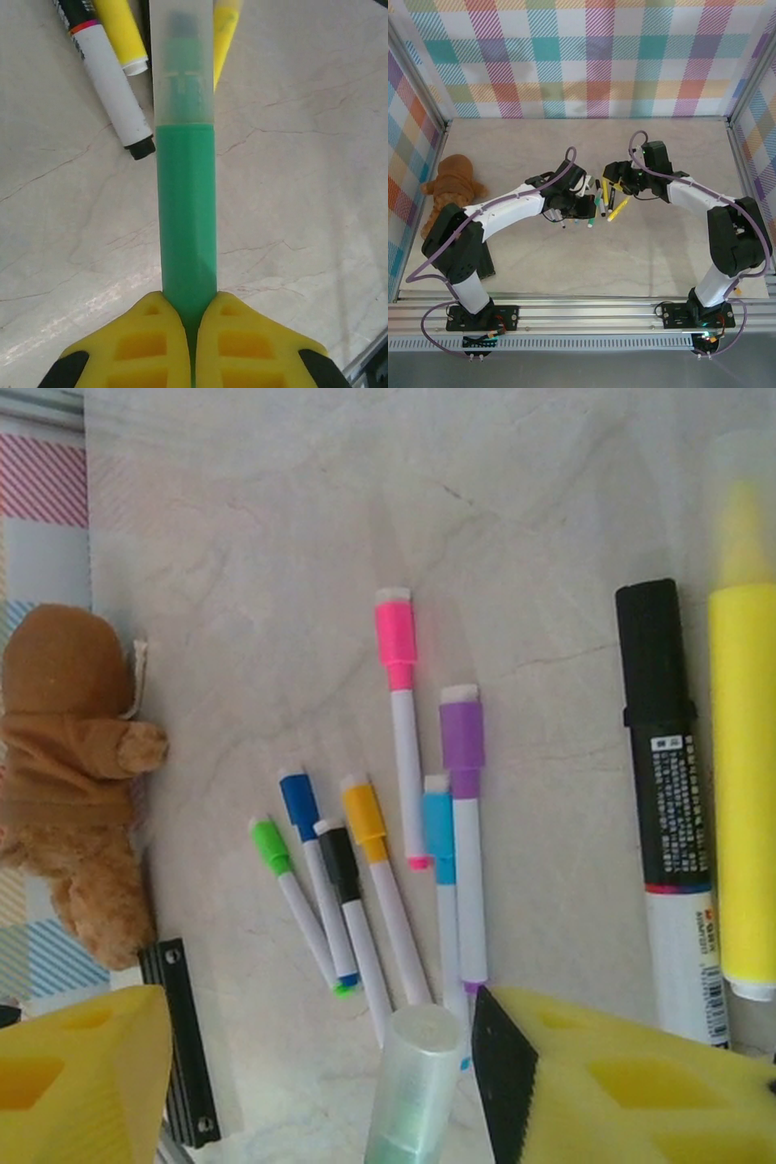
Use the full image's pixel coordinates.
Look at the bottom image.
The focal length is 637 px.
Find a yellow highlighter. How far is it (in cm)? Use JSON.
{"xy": [752, 778], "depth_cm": 14.8}
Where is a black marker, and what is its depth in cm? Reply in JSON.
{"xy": [658, 760], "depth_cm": 16.4}
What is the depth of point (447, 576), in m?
0.241
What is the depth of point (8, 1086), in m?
0.070
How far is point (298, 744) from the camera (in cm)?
33.8
